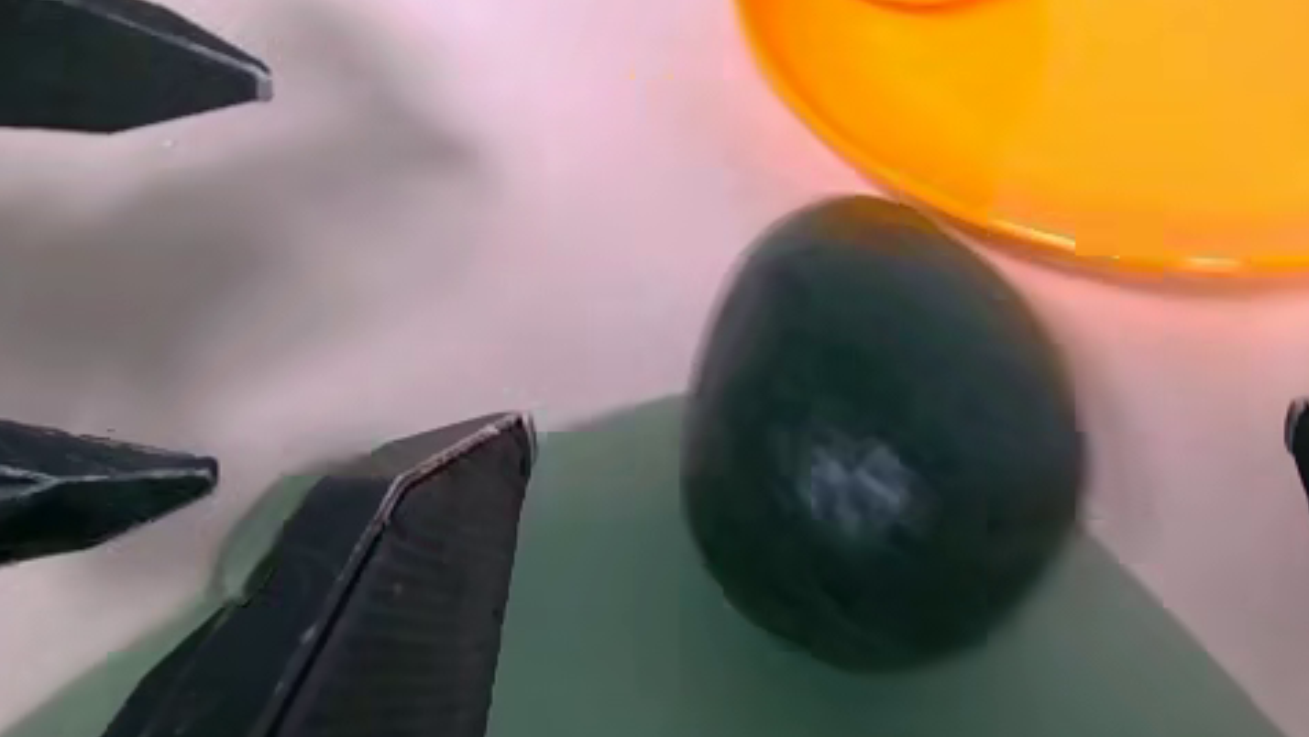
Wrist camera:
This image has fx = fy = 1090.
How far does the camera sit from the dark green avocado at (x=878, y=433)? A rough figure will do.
Estimated at 5 inches.
